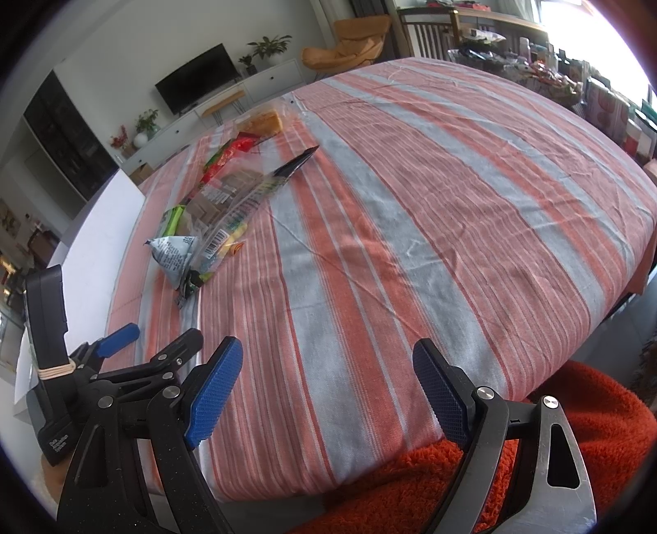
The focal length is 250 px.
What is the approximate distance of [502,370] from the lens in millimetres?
108

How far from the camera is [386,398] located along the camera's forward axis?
0.407 feet

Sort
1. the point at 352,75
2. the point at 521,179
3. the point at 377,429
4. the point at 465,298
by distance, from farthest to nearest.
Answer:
the point at 352,75 > the point at 521,179 > the point at 465,298 > the point at 377,429

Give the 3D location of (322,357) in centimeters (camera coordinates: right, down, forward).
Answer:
(-0.2, 5.2, 15.0)

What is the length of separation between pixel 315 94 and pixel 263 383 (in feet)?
1.80

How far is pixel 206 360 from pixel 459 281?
0.19 metres

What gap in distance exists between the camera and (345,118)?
0.33m

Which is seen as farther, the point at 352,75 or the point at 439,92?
the point at 352,75

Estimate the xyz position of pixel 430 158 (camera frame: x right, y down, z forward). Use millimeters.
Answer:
(106, -113, 221)

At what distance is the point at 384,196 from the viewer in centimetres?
21.0

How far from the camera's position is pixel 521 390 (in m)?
0.10

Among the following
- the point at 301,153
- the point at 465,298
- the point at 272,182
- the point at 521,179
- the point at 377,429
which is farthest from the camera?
the point at 301,153

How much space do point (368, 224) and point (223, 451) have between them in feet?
0.66

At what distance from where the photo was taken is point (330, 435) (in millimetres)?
121

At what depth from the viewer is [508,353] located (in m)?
0.11

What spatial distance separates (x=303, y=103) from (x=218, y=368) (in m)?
0.52

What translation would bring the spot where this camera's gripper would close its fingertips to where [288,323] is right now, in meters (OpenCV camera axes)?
(-0.026, -0.001, 0.041)

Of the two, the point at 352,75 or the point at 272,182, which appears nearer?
the point at 272,182

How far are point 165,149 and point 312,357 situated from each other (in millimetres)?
3167

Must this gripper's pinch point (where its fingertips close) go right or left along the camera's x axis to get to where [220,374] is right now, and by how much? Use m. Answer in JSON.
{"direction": "left", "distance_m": 0.042}

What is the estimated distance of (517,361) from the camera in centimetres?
10.6

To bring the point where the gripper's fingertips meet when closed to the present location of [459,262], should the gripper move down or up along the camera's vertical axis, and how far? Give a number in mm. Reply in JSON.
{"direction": "up", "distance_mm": 43}

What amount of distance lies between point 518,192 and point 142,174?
3.13 m

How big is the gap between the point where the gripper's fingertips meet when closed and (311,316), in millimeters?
41

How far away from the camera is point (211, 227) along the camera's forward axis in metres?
0.25

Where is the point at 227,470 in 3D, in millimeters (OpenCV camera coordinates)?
(-64, 132, 120)

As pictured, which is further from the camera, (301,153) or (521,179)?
(301,153)
